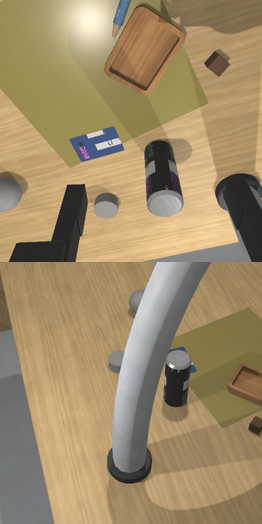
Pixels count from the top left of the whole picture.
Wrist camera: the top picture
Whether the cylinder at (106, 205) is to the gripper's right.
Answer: no
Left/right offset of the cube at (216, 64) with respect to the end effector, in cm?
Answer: 11.2 right
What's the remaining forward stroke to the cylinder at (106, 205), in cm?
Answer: 27.2
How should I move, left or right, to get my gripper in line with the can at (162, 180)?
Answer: right
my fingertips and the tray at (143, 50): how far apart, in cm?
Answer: 29.7
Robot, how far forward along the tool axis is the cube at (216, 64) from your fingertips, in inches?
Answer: 10.8
